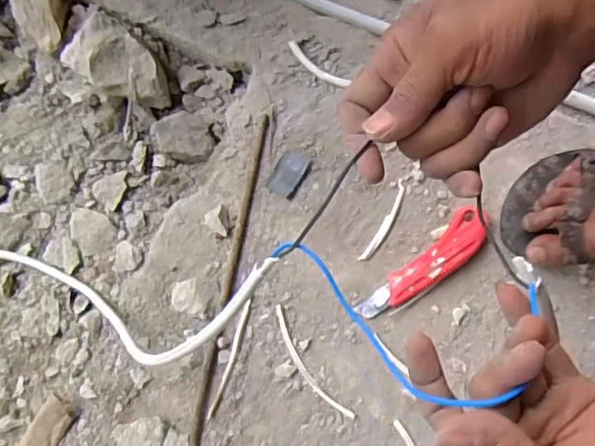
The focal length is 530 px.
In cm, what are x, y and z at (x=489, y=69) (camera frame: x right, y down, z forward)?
(9.6, -7.6, 25.7)

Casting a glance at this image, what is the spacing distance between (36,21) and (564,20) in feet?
1.988

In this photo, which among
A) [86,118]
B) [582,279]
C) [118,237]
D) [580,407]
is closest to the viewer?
[580,407]

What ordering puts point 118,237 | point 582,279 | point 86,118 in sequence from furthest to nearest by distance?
point 86,118
point 118,237
point 582,279

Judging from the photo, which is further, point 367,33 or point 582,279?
point 367,33

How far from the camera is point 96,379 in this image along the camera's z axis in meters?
0.548

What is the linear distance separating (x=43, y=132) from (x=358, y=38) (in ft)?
1.248

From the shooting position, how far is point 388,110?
0.937ft

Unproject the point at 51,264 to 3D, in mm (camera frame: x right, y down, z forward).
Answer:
(-254, 45, 596)

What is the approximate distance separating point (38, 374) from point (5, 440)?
0.065 m

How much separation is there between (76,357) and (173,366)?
0.320ft

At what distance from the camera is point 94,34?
62.6 centimetres

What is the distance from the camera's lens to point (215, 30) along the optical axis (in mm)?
653

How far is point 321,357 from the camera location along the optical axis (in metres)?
0.528

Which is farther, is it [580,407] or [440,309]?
[440,309]

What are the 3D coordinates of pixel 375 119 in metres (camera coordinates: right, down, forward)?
(0.043, -0.056, 0.287)

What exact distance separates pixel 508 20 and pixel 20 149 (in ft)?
1.904

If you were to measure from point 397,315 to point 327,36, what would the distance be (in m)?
0.336

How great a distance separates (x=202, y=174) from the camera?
0.621 m

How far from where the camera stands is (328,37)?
0.632 m

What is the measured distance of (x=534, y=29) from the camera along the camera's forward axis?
25.3cm

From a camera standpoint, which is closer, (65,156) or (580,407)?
(580,407)

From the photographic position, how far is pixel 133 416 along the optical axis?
1.753 feet
